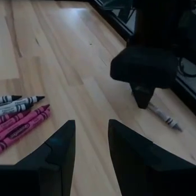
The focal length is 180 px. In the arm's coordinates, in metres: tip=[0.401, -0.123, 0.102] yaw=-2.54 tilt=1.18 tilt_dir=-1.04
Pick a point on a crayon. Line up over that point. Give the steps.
Crayon: at (165, 117)
Where the gripper would land: (64, 191)
Gap right in the image ≈ 0.147 m
Gap up in the image ≈ 0.112 m
Image right, in the arm's axes = (cos(yaw), sin(yaw)) = (cos(-2.54), sin(-2.54)) = (-0.824, -0.566)
Image up, in the arm's axes = (-sin(yaw), cos(yaw)) = (0.566, -0.824)
Move = gap right * image right + gap up * image up = 0.147 * (-0.824, -0.566) + 0.112 * (0.566, -0.824) = (-0.058, -0.175) m
New position = tip + move = (0.401, -0.123) + (-0.058, -0.175) = (0.343, -0.298) m
Distance to move = sqrt((-0.058)^2 + (-0.175)^2) = 0.184 m
Lined up already (within 0.02 m)? 0.184 >= 0.02, so no
